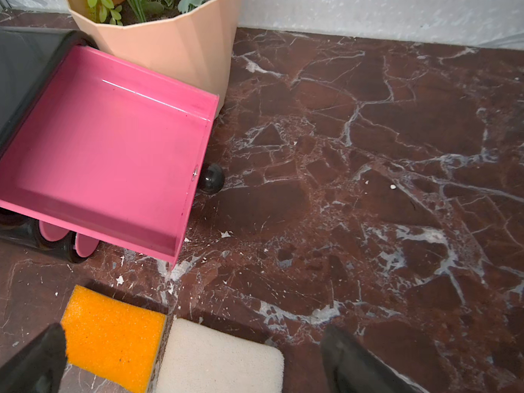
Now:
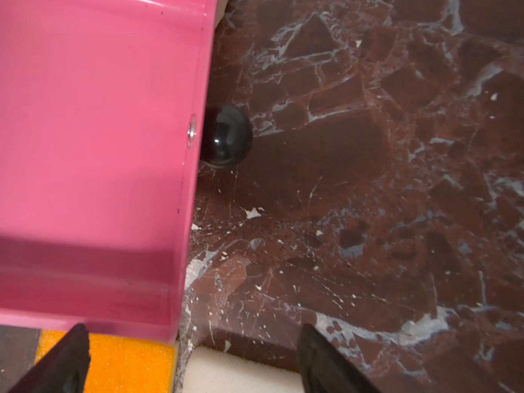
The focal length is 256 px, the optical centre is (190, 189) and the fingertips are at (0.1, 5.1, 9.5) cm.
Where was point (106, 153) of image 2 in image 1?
[147, 176]
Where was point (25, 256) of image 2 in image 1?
[98, 222]
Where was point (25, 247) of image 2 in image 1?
[99, 217]
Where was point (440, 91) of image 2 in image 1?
[339, 175]
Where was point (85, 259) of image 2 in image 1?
[130, 228]
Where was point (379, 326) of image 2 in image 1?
[299, 311]
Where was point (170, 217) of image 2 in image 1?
[177, 217]
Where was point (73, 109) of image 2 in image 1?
[134, 153]
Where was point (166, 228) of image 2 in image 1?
[174, 222]
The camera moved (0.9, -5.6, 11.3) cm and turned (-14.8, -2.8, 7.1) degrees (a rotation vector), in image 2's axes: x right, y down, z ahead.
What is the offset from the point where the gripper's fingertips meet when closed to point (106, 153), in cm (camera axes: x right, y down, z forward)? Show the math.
In image 1: (147, 176)
Lens distortion: small
Without the rotation = (147, 176) rotated by (14.8, 2.8, -7.1) degrees = (153, 113)
Parallax in x = 153 - 106 = 47 px
Pixels from centre = 153 - 190 = -37 px
Depth = (focal length * move right - pixels from centre * move ahead) / parallax = (256 * 0.9 - (-37) * 11.3) / 47 = (230.4 - (-418.1)) / 47 = 648.5 / 47 = 13.8 cm
Right of the camera = (x - centre x) * depth / focal length = (106 - 190) * 13.8 / 256 = -4.5 cm
Down from the camera = (y - centre y) * depth / focal length = (153 - 189) * 13.8 / 256 = -1.9 cm
Offset = (right, down, depth) - fingertips = (-4.5, -1.9, 13.8) - (0.1, 5.1, 9.5) = (-4.6, -7.0, 4.3) cm
Would closing now pinch that exact spot? no
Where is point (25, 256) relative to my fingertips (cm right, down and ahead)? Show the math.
In image 1: (98, 222)
Lens distortion: small
Without the rotation = (98, 222) rotated by (14.8, 2.8, -7.1) degrees = (113, 166)
Parallax in y = 166 - 256 = -90 px
Pixels from centre = 166 - 189 = -23 px
Depth = (focal length * move down - pixels from centre * move ahead) / parallax = (256 * (-5.6) - (-23) * 11.3) / (-90) = (-1433.6 - (-259.9)) / (-90) = -1173.7 / (-90) = 13.0 cm
Right of the camera ~ -8.4 cm
Down from the camera ~ 3.2 cm
Offset = (right, down, depth) - fingertips = (-8.4, 3.2, 13.0) - (0.1, 5.1, 9.5) = (-8.5, -1.9, 3.5) cm
Would closing now pinch that exact spot? no
